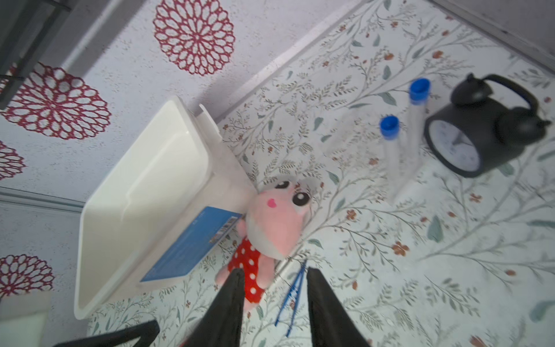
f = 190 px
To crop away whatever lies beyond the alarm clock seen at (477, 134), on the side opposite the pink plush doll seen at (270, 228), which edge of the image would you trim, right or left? Right
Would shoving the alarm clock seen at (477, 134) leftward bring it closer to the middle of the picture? Yes
